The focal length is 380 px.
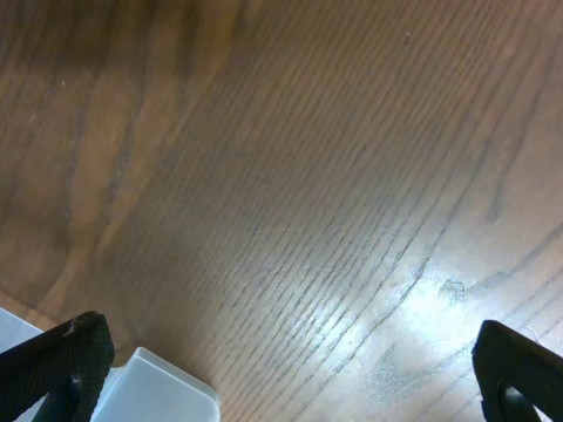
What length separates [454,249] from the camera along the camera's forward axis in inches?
9.04

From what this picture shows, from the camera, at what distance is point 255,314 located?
236mm

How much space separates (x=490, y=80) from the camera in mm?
205

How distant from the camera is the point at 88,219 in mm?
217

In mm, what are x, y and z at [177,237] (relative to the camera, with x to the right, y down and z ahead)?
(-60, 15, 221)

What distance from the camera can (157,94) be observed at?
0.201 m

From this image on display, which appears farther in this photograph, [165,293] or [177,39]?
[165,293]

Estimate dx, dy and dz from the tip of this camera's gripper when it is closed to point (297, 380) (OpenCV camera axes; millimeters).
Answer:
(9, 77, 154)

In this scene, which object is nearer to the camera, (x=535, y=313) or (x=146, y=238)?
(x=146, y=238)

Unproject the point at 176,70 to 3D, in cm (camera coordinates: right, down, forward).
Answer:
(-5.5, -7.3, 19.8)

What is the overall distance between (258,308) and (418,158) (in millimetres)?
130

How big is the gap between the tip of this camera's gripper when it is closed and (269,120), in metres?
0.139

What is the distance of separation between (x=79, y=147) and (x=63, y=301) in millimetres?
94

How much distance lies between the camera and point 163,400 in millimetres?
247

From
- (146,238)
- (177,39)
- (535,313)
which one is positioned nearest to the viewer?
(177,39)

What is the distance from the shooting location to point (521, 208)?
0.736 feet

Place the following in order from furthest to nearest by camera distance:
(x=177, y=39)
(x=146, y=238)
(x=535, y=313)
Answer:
(x=535, y=313) > (x=146, y=238) > (x=177, y=39)

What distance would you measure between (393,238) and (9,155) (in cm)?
22.0

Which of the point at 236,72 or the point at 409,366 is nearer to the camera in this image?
the point at 236,72

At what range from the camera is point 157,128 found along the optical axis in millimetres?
205

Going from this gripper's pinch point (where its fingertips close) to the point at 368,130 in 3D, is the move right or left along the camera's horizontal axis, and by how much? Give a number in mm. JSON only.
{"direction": "right", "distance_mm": 47}

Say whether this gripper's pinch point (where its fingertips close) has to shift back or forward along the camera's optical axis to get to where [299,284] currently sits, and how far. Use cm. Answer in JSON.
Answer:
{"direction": "forward", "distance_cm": 13.6}

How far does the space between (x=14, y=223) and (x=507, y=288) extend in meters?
0.298

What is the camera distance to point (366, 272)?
231mm

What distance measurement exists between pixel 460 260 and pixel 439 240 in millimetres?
20

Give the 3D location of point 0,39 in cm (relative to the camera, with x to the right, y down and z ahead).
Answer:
(-14.2, -8.7, 19.2)

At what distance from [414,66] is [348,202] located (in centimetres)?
8.1
